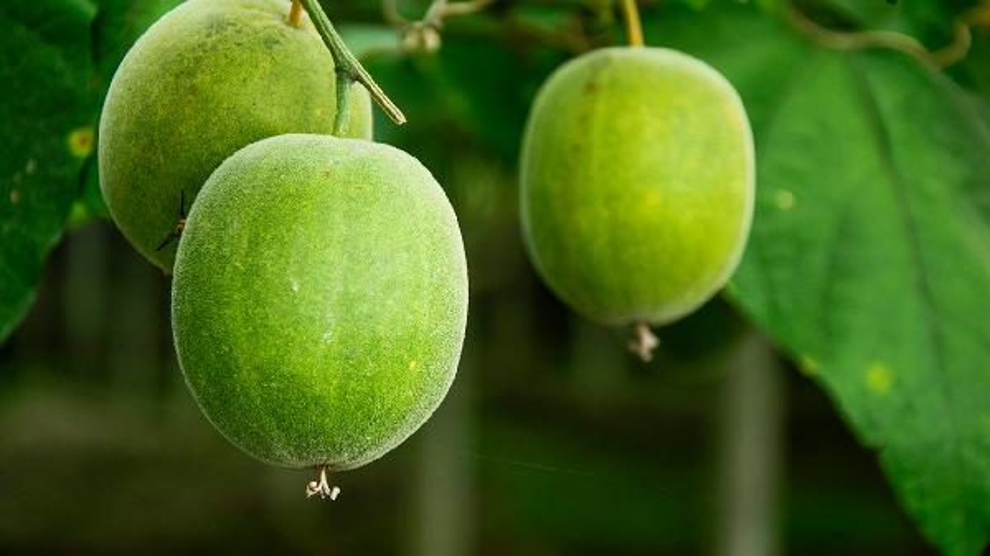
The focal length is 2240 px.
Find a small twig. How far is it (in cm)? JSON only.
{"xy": [342, 104], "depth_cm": 45.3}
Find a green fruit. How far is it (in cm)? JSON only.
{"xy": [320, 301], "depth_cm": 42.8}
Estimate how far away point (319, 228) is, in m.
0.431
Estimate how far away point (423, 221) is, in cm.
44.1
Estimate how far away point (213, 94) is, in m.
0.469
